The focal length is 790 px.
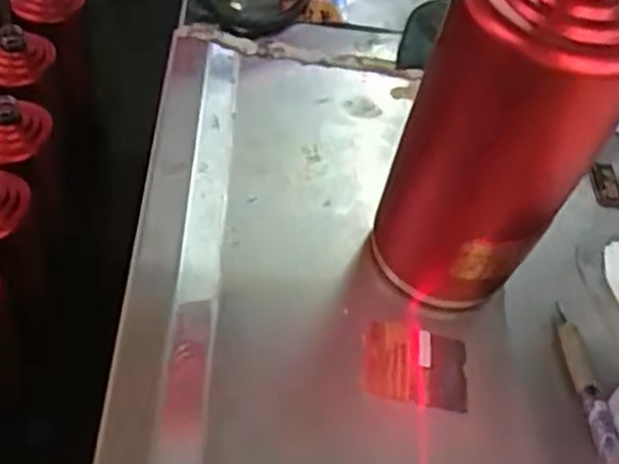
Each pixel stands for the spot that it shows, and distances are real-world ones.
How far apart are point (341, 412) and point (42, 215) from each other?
1.566 feet

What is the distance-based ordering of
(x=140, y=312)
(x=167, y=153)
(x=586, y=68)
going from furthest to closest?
(x=167, y=153)
(x=140, y=312)
(x=586, y=68)

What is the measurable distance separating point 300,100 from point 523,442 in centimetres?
23.4

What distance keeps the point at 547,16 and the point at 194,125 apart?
21.1cm

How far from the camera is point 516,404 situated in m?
0.39

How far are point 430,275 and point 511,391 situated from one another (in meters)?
0.07

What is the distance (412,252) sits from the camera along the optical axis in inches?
15.80

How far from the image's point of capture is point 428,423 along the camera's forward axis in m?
0.37

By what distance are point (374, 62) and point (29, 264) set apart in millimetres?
385

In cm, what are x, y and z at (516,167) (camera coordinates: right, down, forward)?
(9.0, -2.8, 34.2)

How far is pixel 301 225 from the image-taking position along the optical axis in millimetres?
433

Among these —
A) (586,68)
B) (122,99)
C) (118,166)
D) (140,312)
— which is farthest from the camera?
(122,99)

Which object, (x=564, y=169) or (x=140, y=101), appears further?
(x=140, y=101)

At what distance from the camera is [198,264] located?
401 mm

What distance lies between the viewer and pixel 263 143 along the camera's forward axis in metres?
0.46

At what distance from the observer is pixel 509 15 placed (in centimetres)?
30.2

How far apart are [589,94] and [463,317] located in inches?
5.92

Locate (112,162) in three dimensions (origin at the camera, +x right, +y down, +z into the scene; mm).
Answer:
(-214, -75, 847)

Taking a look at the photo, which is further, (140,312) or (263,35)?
(263,35)

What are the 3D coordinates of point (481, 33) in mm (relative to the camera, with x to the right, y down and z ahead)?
(69, -80, 314)

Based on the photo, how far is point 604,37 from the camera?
0.29m

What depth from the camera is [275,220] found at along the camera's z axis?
16.98 inches
